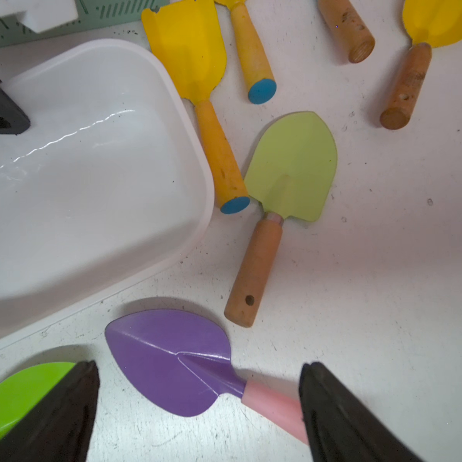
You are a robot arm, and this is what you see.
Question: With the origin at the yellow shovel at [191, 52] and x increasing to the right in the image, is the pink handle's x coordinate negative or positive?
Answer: Positive

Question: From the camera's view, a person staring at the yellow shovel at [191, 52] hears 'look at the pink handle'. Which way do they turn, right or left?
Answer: Right

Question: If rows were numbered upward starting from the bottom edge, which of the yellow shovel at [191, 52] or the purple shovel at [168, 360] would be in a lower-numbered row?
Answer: The purple shovel

